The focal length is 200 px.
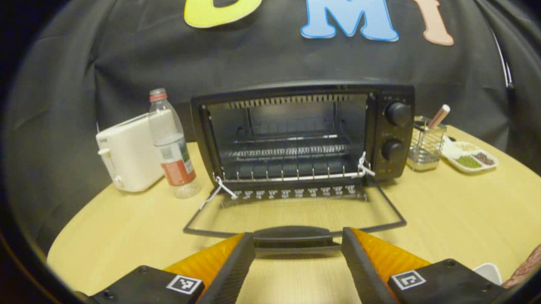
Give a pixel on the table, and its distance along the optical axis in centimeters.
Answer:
(450, 212), 20.2 centimeters

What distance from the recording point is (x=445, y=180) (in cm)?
27.7

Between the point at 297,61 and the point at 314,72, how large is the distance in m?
0.070

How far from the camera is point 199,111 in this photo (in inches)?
11.36

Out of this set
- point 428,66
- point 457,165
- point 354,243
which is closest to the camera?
point 354,243

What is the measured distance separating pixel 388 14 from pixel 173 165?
0.835 m

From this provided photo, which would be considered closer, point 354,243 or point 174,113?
point 354,243

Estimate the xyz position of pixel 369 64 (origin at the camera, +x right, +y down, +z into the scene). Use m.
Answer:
(0.318, -0.330, 0.524)

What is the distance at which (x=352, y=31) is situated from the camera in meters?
0.486

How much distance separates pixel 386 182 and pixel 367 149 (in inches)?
4.37

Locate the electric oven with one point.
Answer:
(303, 135)

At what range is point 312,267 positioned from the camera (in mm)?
196

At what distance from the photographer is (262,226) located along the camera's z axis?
28.8 centimetres

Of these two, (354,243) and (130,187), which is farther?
(130,187)

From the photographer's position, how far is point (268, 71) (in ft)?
1.907

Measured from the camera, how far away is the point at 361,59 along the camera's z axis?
1.712 feet

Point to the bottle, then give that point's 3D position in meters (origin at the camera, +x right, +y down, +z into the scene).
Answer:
[173, 146], at (-0.182, -0.010, 0.332)

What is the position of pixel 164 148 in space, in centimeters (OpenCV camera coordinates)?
(-19.5, -0.7, 32.1)

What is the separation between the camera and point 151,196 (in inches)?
15.57

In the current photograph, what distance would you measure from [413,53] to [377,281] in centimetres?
77.2
